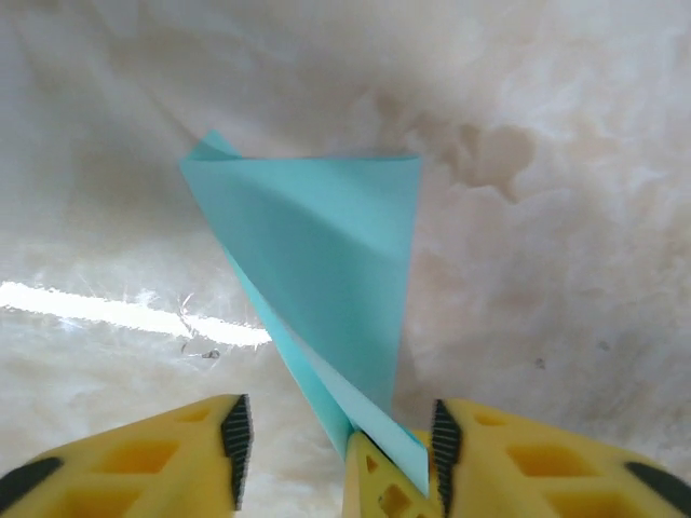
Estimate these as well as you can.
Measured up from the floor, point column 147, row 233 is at 0.00 meters.
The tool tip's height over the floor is 0.06 meters.
